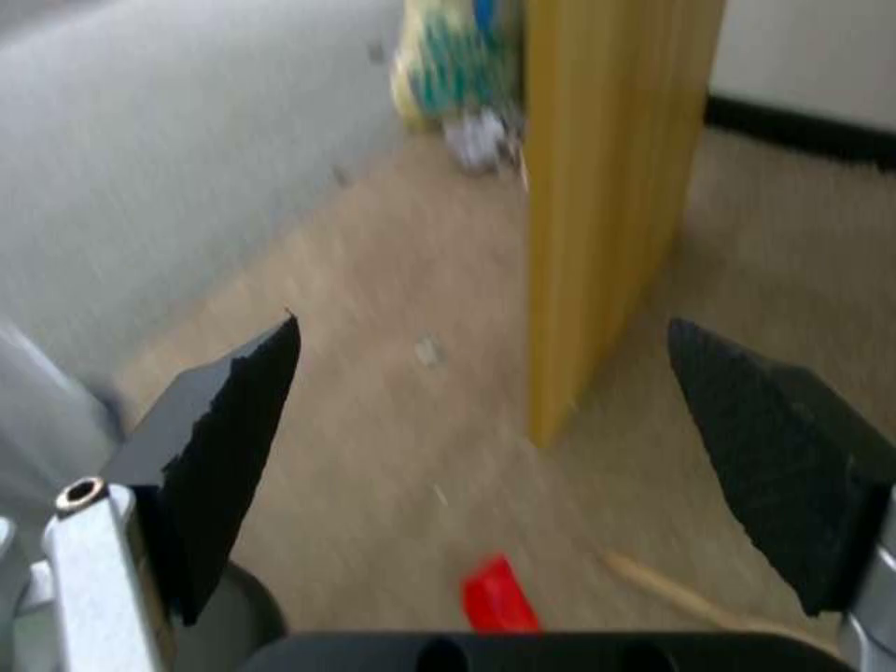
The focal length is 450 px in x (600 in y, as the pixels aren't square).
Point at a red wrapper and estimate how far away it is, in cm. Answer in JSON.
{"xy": [499, 592], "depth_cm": 43.1}
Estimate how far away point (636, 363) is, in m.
0.595
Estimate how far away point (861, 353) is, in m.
0.550
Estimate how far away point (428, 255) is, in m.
0.784
